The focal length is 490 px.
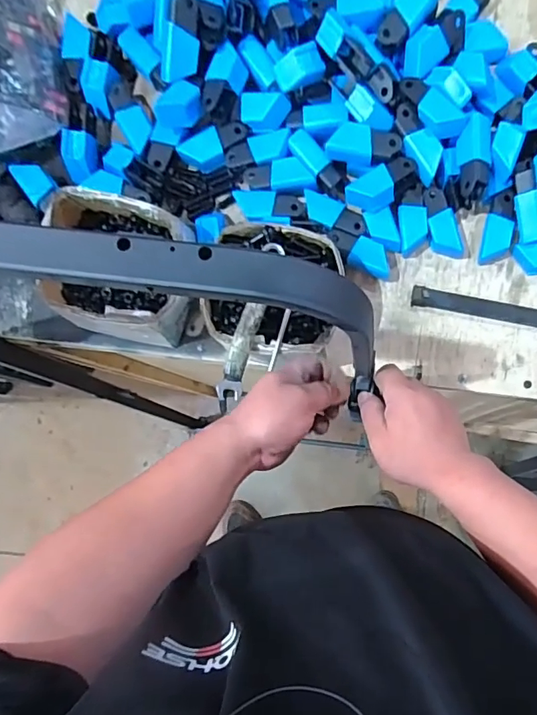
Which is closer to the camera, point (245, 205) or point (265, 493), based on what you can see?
point (245, 205)

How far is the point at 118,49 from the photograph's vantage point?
2.467 ft

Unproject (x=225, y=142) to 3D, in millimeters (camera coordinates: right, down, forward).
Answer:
(-35, -233, 698)

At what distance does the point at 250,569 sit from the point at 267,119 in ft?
1.812

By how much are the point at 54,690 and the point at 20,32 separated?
0.730m

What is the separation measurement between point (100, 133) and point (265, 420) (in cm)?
48.0

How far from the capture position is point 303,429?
44.9cm

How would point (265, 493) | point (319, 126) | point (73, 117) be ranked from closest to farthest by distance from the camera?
1. point (319, 126)
2. point (73, 117)
3. point (265, 493)

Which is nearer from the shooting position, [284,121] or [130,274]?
[130,274]

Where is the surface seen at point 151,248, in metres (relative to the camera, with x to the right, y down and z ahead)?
(-0.065, -0.056, 0.355)

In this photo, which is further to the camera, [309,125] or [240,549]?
[309,125]

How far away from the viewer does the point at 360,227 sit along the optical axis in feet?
2.117

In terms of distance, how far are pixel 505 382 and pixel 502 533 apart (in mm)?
294

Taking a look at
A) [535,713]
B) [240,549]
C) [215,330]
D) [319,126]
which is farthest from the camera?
[319,126]

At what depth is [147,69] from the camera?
29.32 inches

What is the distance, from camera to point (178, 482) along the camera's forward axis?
40.6 cm

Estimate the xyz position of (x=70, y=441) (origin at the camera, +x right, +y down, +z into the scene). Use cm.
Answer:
(-52.6, 27.8, 149.9)

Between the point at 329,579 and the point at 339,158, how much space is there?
0.518 m

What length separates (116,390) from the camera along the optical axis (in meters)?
0.988

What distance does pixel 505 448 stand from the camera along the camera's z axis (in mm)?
1218

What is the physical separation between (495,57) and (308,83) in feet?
0.771

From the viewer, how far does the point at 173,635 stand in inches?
10.98

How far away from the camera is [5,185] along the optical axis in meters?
0.758
